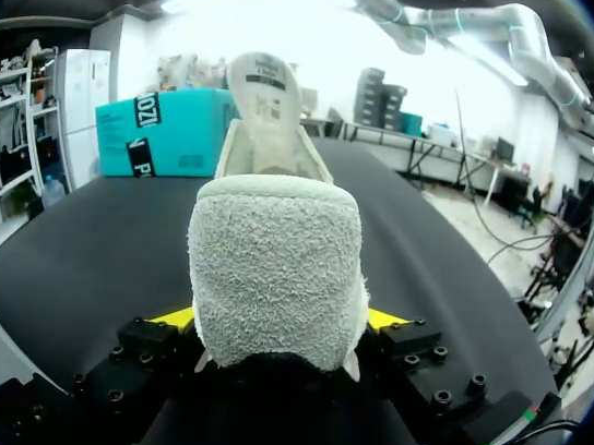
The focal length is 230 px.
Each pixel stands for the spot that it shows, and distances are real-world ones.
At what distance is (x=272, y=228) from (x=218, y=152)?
35.9 cm

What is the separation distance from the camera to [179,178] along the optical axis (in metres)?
0.368

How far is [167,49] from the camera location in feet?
7.716

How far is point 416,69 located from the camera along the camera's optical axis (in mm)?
2383

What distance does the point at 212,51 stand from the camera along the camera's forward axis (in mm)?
2436

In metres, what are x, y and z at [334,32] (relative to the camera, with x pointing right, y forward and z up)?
(0.557, 2.281, 2.544)

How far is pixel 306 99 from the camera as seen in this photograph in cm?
274.2

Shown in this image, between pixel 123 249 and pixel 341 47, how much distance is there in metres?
3.305

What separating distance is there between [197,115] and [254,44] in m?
3.089

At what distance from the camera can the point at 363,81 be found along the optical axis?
2.341 m

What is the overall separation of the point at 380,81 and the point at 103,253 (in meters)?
2.936

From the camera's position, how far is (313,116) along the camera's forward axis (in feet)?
8.550

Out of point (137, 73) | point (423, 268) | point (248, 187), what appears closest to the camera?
point (248, 187)

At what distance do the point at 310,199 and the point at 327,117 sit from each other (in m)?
3.101

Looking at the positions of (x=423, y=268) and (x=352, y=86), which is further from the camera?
(x=352, y=86)

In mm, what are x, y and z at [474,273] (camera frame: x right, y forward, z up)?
(209, 207, -59)

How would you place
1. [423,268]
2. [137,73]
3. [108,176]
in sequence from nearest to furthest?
1. [423,268]
2. [108,176]
3. [137,73]

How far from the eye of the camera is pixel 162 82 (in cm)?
256.1

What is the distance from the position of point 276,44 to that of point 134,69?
2174 millimetres

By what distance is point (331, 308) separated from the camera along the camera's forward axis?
68 millimetres

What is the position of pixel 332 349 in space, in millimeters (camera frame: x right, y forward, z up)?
(12, 68, -42)

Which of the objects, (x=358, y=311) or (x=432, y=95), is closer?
(x=358, y=311)
